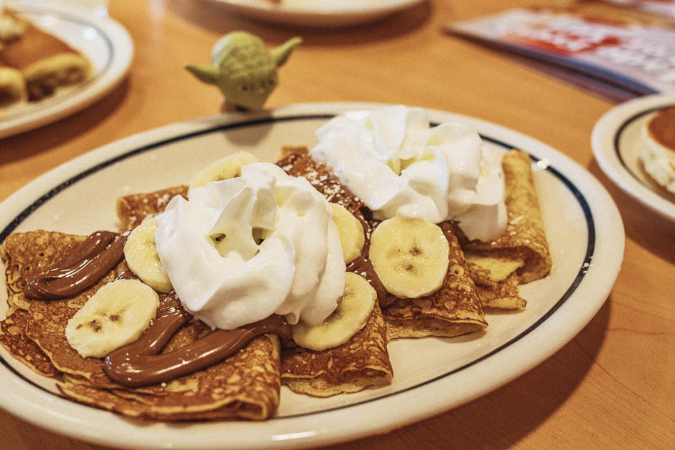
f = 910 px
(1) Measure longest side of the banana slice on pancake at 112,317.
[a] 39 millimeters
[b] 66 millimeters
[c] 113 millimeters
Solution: [a]
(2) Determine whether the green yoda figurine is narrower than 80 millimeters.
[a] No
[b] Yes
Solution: [b]
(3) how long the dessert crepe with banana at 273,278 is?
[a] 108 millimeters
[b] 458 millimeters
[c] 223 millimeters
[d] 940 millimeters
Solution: [c]
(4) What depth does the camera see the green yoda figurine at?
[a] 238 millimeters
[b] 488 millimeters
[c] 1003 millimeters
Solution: [b]
